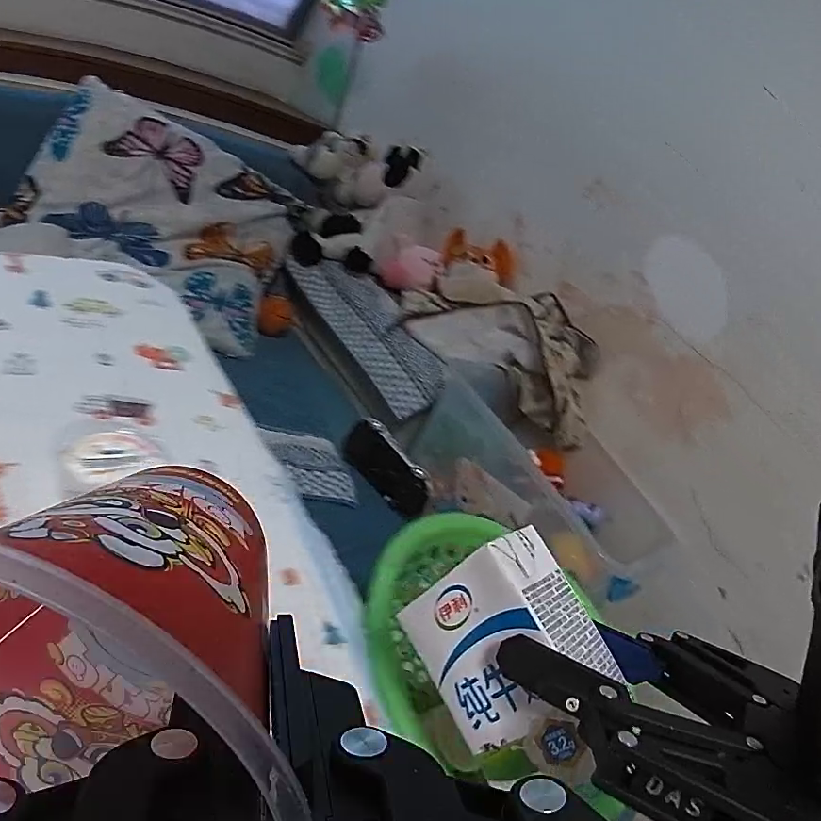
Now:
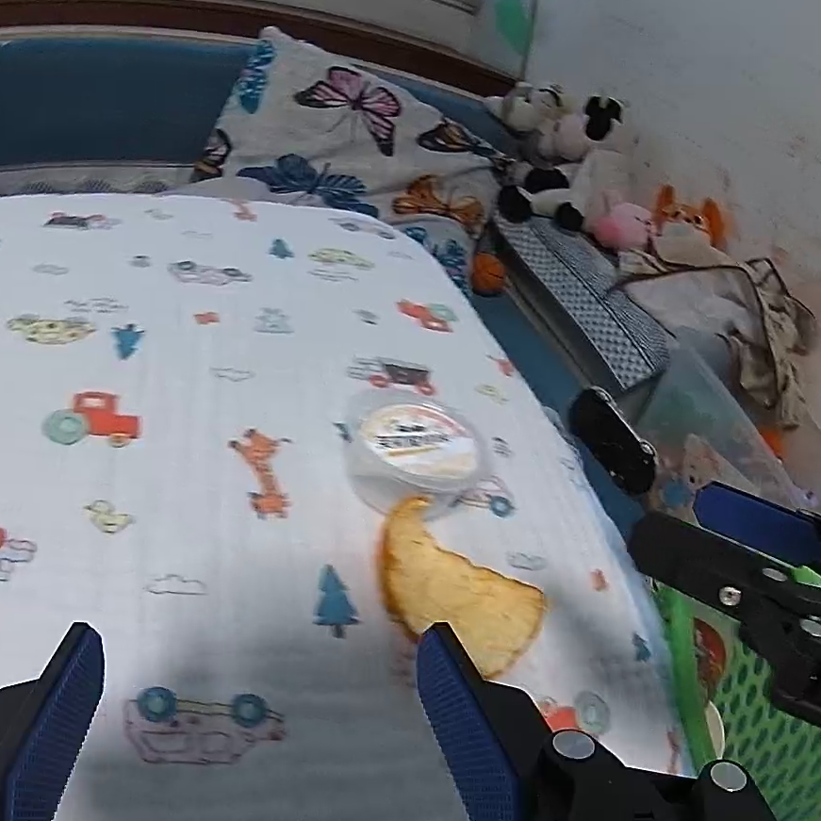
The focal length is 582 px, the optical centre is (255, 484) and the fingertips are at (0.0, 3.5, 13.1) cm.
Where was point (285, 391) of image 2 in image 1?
[19, 424]
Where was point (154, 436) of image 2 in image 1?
out of view
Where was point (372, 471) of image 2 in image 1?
[73, 487]
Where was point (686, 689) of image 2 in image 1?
[381, 665]
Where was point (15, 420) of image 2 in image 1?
out of view
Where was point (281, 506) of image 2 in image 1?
[0, 516]
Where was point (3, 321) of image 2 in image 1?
out of view
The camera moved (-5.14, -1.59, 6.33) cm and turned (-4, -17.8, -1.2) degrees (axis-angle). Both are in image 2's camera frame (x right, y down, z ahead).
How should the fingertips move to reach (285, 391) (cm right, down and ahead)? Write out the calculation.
In image 1: (19, 424)
Lens distortion: too large to triangulate
Estimated depth ≈ 30.1 cm
Right of the camera = (x − centre x) × depth ÷ focal length = (285 − 255) × 30.1 ÷ 582 = 1.6 cm
Down from the camera = (y − centre y) × depth ÷ focal length = (391 − 484) × 30.1 ÷ 582 = -4.8 cm
From the fingertips = (right, down, depth) − fingertips = (1.6, -4.8, 30.1) − (0.0, 3.5, 13.1) = (1.6, -8.3, 17.0) cm
Would the fingertips close on that exact spot? no
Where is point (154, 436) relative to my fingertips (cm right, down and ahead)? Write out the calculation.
In image 1: out of view, so can't triangulate
Estimated depth ≈ 26.3 cm
Right of the camera = (x − centre x) × depth ÷ focal length = (154 − 255) × 26.3 ÷ 582 = -4.6 cm
Down from the camera = (y − centre y) × depth ÷ focal length = (436 − 484) × 26.3 ÷ 582 = -2.2 cm
From the fingertips = (right, down, depth) − fingertips = (-4.6, -2.2, 26.3) − (0.0, 3.5, 13.1) = (-4.6, -5.7, 13.2) cm
Would the fingertips close on that exact spot? no
